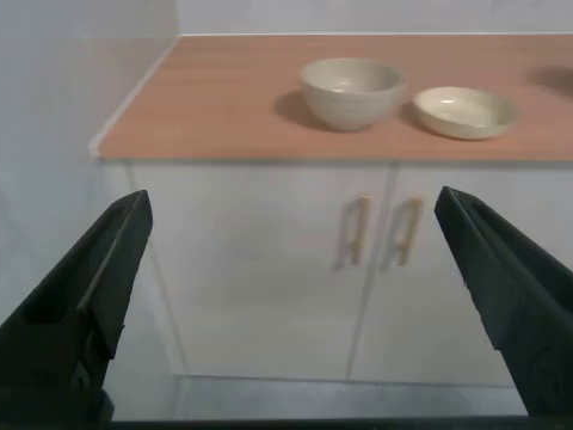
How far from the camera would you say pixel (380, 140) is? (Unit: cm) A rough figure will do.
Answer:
roughly 52 centimeters
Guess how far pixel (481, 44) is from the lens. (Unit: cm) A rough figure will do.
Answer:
roughly 88 centimeters
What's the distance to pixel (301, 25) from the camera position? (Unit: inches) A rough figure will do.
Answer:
roughly 36 inches
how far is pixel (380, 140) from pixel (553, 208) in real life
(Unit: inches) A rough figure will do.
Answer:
roughly 10 inches
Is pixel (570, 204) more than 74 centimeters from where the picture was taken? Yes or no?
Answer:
no
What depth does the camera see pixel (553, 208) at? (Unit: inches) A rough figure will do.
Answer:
roughly 22 inches
